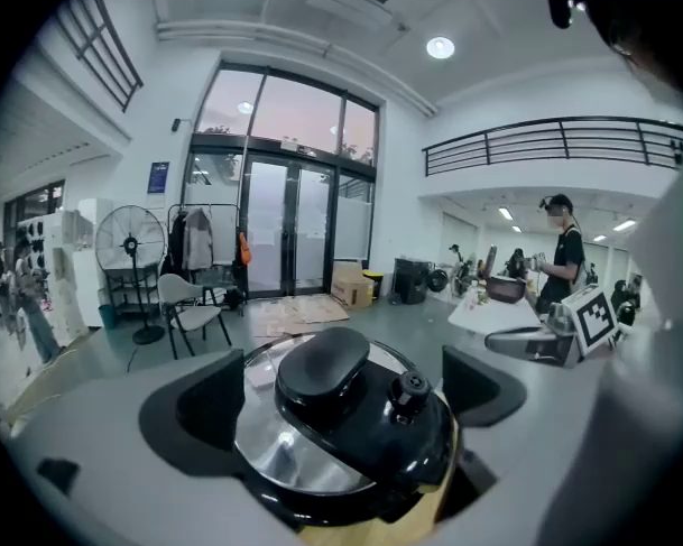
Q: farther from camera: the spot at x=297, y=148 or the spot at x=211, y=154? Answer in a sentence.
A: Looking at the spot at x=297, y=148 and the spot at x=211, y=154, the one further back is the spot at x=297, y=148.
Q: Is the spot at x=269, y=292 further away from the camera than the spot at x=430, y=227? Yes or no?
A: no
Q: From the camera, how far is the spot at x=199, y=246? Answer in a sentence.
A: The spot at x=199, y=246 lies at roughly 185 centimeters from the camera.
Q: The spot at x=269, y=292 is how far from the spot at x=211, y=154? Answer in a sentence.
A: The estimated distance from the spot at x=269, y=292 to the spot at x=211, y=154 is 254 centimeters.
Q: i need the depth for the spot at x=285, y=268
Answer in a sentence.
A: The distance between the lens and the spot at x=285, y=268 is 298 centimeters.
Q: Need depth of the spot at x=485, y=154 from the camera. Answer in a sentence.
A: The spot at x=485, y=154 appears at a camera distance of 228 centimeters.
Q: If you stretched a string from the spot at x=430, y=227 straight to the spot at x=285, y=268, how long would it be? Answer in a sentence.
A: The vector from the spot at x=430, y=227 to the spot at x=285, y=268 has a length of 385 centimeters.
